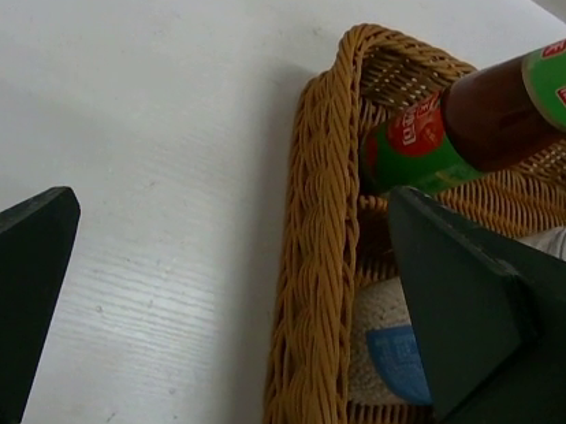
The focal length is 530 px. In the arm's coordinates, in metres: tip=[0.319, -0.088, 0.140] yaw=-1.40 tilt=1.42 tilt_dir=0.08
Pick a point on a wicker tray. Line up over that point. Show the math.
Wicker tray: pixel (337, 245)
Spot straight below the gripper: (103, 294)
Error right in the image ≈ 0.087 m
Error up in the image ≈ 0.018 m
Image right, in the arm's axes = (cos(yaw), sin(yaw)) = (cos(-1.40), sin(-1.40)) = (0.170, -0.985)
Image up, in the arm's axes = (-sin(yaw), cos(yaw)) = (0.985, 0.170)
Move = error right × image right + error up × image up = 0.087 × (0.170, -0.985) + 0.018 × (0.985, 0.170) = (0.033, -0.083) m
New position = tip + move = (0.319, -0.088) + (0.033, -0.083) = (0.352, -0.171) m
Distance to move = √(0.033² + (-0.083)²) = 0.089 m
Lined up before moving (within 0.02 m)? 0.089 ≥ 0.02, so no
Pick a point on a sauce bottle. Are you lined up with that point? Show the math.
Sauce bottle: pixel (507, 111)
Spot straight below the gripper: (103, 294)
Error right in the image ≈ 0.145 m
Error up in the image ≈ 0.073 m
Image right, in the arm's axes = (cos(yaw), sin(yaw)) = (cos(-1.40), sin(-1.40)) = (0.170, -0.985)
Image up, in the arm's axes = (-sin(yaw), cos(yaw)) = (0.985, 0.170)
Move = error right × image right + error up × image up = 0.145 × (0.170, -0.985) + 0.073 × (0.985, 0.170) = (0.097, -0.130) m
New position = tip + move = (0.319, -0.088) + (0.097, -0.130) = (0.416, -0.218) m
Distance to move = √(0.097² + (-0.130)²) = 0.162 m
Lined up (within 0.02 m)? 0.162 ≥ 0.02, so no
